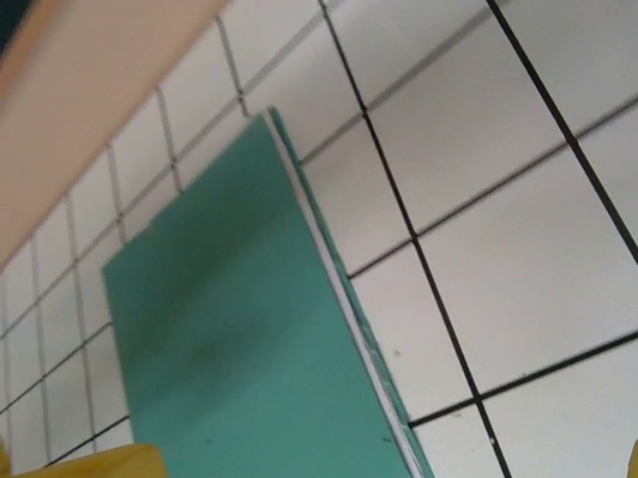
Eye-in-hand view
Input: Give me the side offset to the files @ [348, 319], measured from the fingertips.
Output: left: 0.025 m
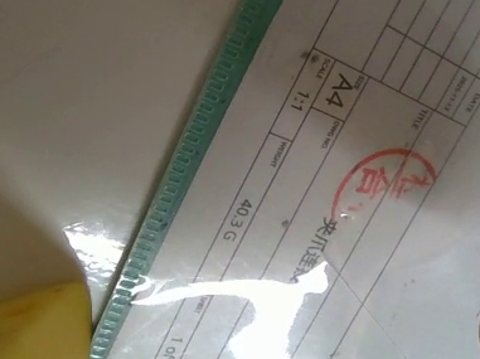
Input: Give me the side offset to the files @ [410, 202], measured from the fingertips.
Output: right: 0.026 m
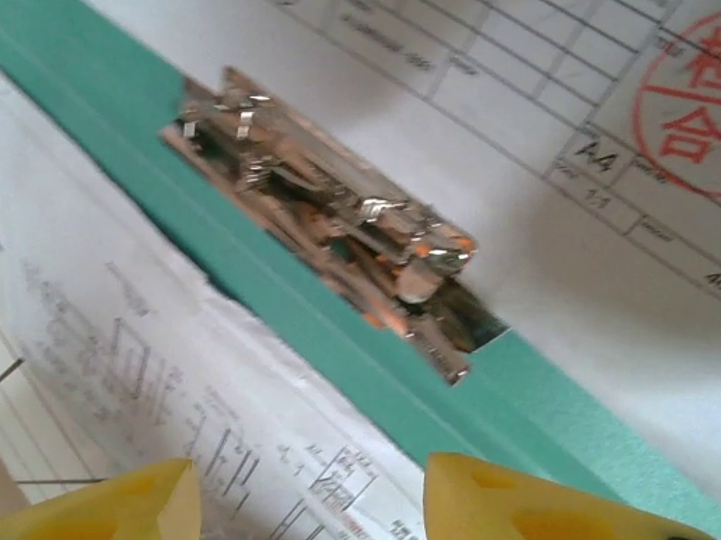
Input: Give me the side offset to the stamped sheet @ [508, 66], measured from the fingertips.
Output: right: 0.033 m
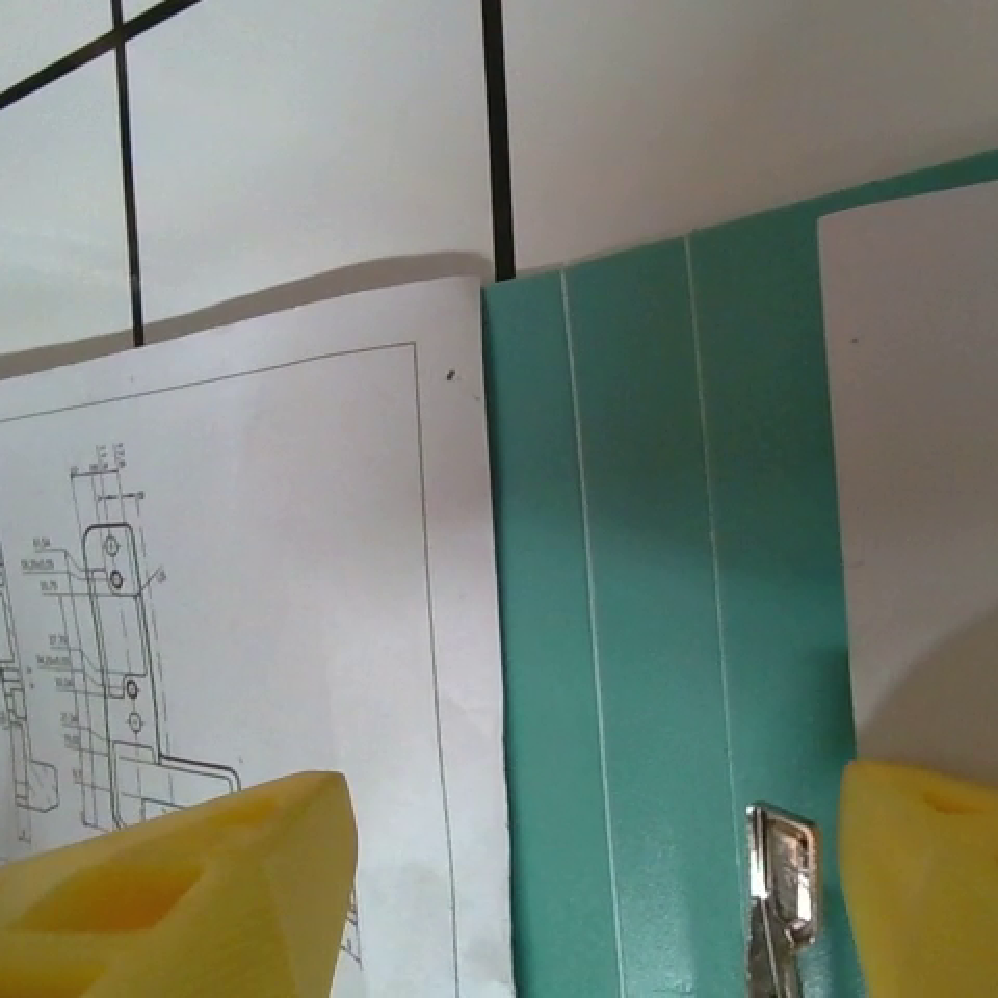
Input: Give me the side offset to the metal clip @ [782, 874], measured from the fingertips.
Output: right: 0.023 m
